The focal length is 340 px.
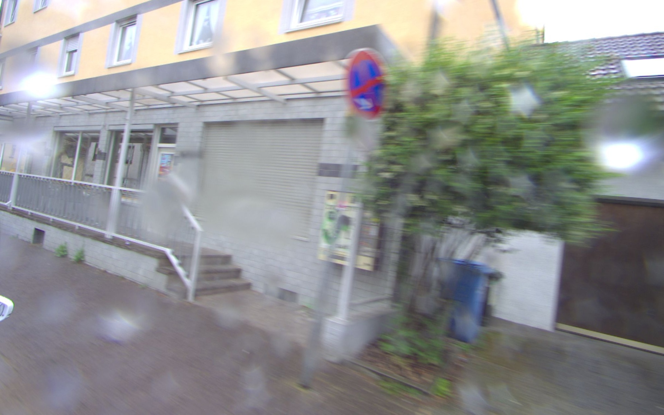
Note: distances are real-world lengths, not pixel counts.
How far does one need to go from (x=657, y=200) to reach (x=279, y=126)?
20.6 ft

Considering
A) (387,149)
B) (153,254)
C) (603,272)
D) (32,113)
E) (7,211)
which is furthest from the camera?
(32,113)

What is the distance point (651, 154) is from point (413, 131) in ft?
16.3

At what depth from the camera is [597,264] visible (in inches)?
228

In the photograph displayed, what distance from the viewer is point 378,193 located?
329 centimetres

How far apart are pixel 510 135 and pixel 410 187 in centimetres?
87

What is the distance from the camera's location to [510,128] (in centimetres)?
265

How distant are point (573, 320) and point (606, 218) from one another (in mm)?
1765

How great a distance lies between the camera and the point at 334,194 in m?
5.13

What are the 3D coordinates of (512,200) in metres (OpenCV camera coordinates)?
(1.39, -0.12, 2.65)

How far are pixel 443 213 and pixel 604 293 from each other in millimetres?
4734

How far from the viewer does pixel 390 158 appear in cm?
308

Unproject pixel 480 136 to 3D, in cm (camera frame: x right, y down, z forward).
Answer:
(117, -61, 270)

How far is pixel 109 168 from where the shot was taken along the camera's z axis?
9432 mm

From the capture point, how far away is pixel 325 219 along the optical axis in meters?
5.17

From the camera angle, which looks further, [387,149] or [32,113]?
[32,113]

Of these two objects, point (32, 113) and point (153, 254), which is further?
point (32, 113)

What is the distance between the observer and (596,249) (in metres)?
5.84

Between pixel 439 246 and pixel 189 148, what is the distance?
6.12 metres

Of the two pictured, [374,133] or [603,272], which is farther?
[603,272]

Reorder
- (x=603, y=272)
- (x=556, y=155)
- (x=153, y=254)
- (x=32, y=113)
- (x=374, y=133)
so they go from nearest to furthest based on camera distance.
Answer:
(x=556, y=155) < (x=374, y=133) < (x=153, y=254) < (x=603, y=272) < (x=32, y=113)

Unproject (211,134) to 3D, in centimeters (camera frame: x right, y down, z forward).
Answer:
(-262, -170, 730)

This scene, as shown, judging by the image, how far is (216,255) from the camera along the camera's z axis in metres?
6.35
